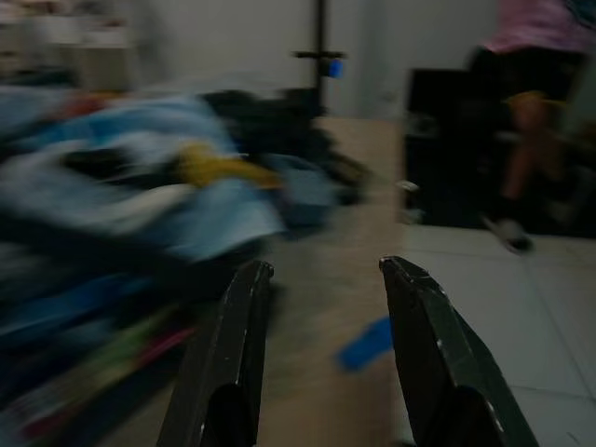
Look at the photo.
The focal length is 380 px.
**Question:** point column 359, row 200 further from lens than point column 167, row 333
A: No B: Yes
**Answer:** B: Yes

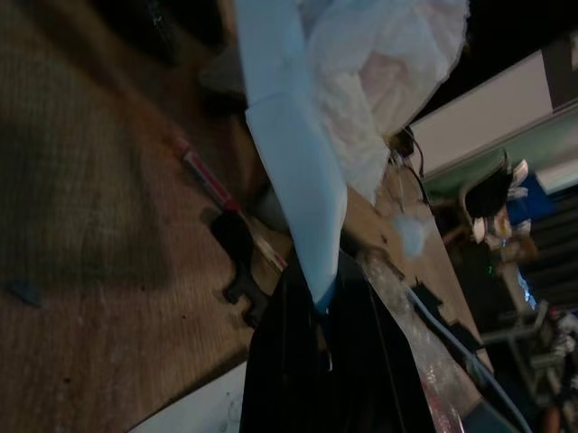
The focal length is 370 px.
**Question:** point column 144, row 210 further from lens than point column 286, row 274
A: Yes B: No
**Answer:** A: Yes

